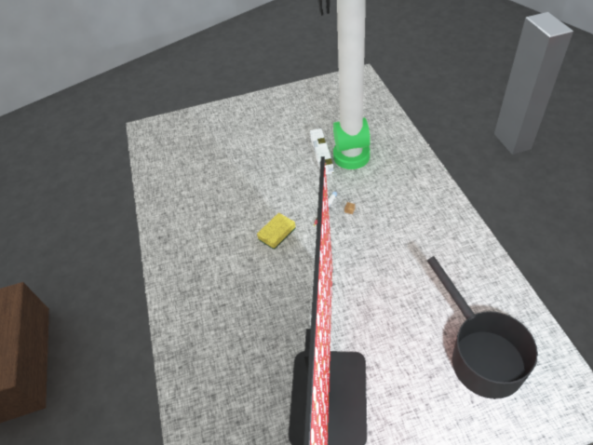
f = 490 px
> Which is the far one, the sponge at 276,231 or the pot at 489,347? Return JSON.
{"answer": "sponge"}
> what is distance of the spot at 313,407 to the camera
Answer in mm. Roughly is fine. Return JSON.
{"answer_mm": 672}
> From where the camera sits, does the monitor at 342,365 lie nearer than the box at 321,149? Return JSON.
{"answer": true}
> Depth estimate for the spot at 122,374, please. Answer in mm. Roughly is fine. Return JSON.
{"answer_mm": 2078}
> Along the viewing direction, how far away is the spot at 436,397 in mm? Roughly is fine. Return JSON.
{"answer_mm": 1092}
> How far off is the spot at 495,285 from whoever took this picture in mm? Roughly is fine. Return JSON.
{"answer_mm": 1257}
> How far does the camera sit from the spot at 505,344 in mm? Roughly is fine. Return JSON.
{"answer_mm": 1148}
